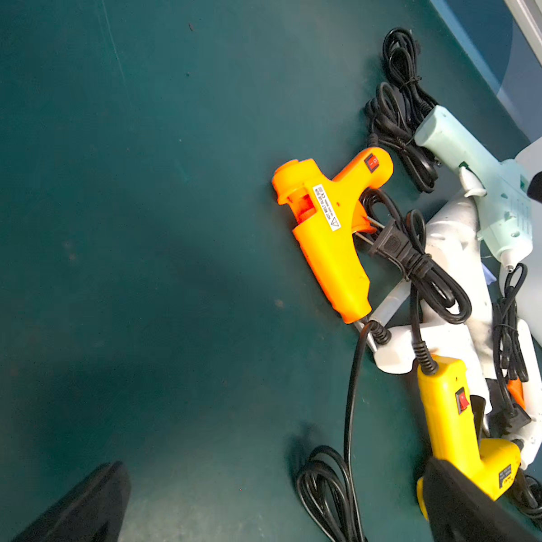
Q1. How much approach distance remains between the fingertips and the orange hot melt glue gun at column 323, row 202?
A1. 0.116 m along the approach axis.

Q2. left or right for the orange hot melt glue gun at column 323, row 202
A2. I'm going with right.

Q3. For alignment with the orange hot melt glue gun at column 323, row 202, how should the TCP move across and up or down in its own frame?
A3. Shift 0.025 m right and 0.049 m up.

